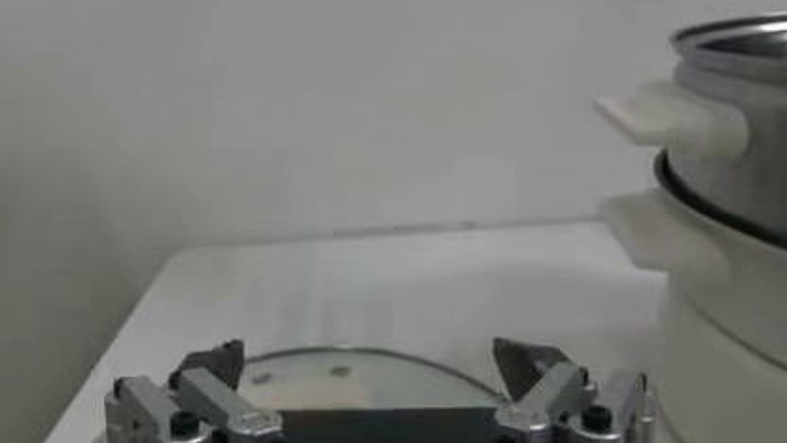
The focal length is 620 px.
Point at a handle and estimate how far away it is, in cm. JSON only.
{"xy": [666, 118], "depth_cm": 26.9}
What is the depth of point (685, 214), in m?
0.292
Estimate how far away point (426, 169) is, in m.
0.656
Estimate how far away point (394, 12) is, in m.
0.601
